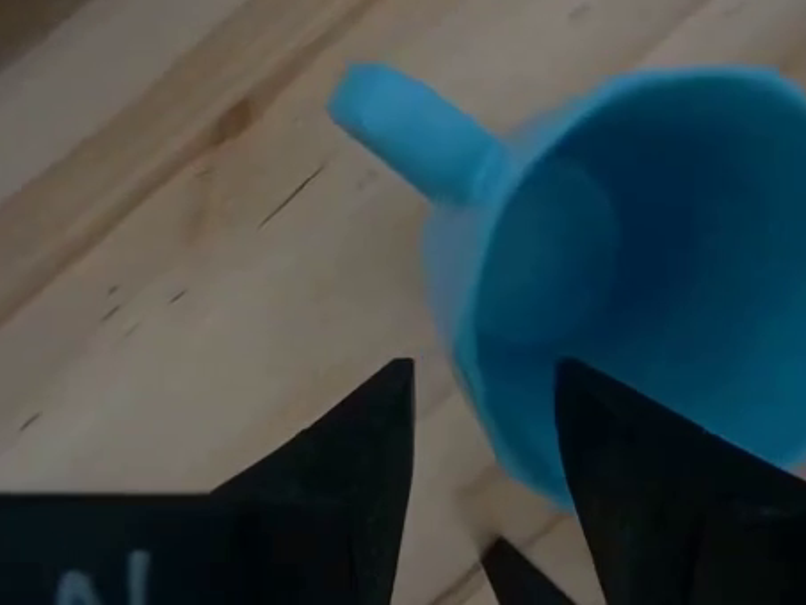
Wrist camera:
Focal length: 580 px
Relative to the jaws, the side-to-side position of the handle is 1.7 cm left.
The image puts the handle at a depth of 10.1 cm.
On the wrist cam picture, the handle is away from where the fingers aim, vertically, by 4.9 cm up.
